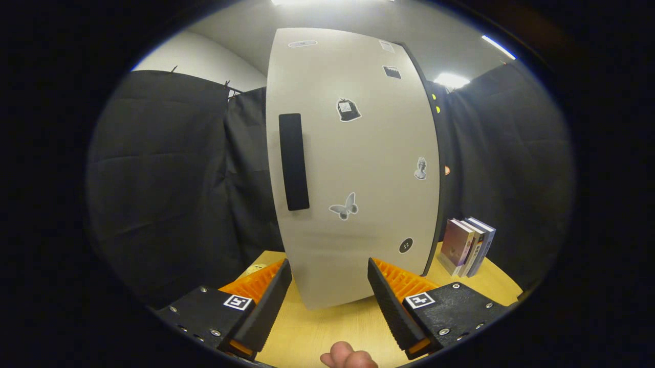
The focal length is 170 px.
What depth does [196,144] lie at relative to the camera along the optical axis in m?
0.72

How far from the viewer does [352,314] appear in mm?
397

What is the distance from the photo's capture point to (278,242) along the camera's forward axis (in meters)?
0.97

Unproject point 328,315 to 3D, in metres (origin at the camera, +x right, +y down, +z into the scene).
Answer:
(-0.012, 0.464, 0.399)

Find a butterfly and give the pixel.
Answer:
[343, 209]

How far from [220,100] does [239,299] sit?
1.39 m

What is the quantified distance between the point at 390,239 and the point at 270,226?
33.44 inches

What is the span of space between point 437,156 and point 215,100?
135.4 cm

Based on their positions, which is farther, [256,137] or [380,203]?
[256,137]

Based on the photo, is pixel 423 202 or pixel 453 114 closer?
pixel 423 202

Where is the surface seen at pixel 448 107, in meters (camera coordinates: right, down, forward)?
(0.938, -0.771, 0.946)

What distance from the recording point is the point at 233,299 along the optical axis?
2.46 inches

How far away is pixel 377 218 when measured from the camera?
0.886ft

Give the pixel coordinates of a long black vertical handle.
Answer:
(293, 161)

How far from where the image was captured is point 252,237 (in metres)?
0.95

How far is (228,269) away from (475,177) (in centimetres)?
176.2

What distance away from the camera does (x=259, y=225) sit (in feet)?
3.15

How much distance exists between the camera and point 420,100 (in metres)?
0.28

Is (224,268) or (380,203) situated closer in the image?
(380,203)
